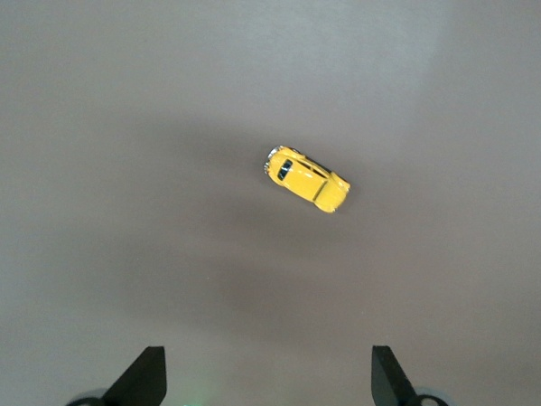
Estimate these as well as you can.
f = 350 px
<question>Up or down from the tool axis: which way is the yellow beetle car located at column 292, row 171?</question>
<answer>In the end effector's frame, pointing straight at the yellow beetle car located at column 292, row 171 requires the gripper to move up.</answer>
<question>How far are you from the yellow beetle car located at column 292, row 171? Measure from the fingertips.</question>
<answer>The yellow beetle car located at column 292, row 171 sits 11.0 in from the gripper's fingertips.</answer>
